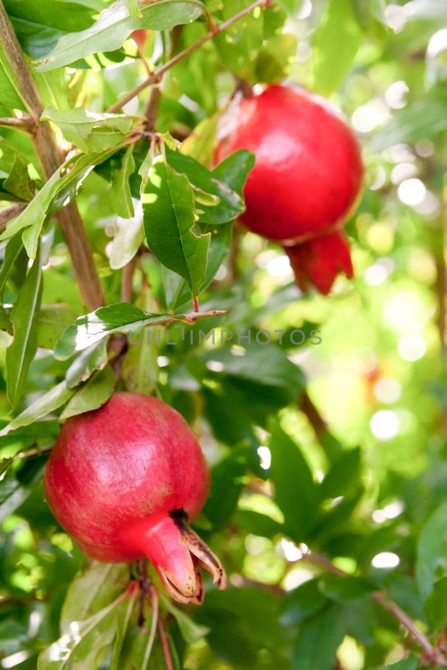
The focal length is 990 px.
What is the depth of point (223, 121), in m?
0.520
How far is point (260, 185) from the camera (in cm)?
49.4
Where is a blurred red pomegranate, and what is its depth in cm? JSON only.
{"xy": [298, 177], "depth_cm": 49.0}
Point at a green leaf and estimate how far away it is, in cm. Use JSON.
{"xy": [23, 332], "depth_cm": 43.8}
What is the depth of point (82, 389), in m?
0.430
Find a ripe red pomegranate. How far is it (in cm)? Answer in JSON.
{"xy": [135, 489], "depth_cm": 40.7}
